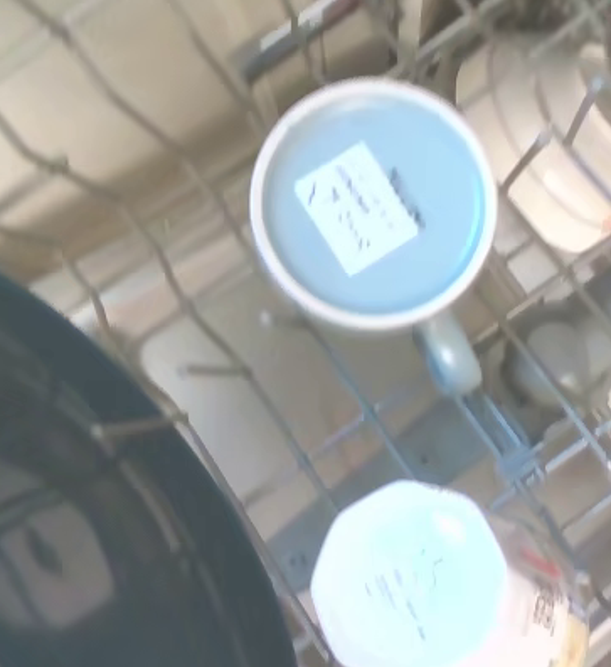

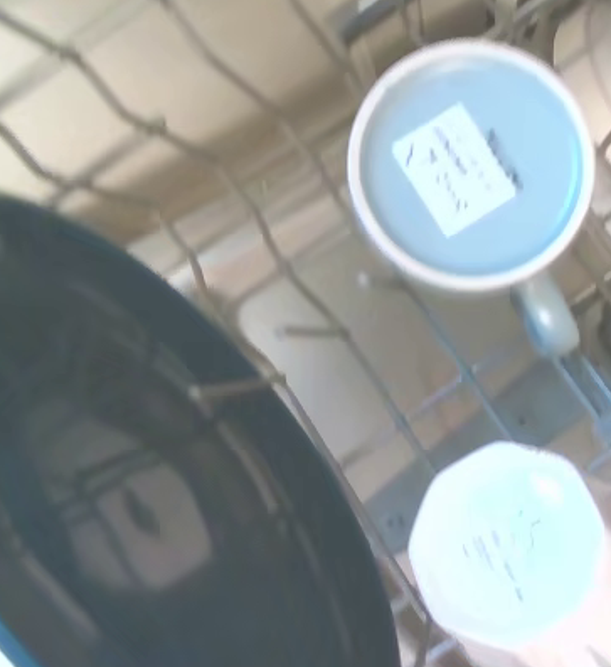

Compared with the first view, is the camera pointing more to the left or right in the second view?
left
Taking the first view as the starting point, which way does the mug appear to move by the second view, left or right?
right
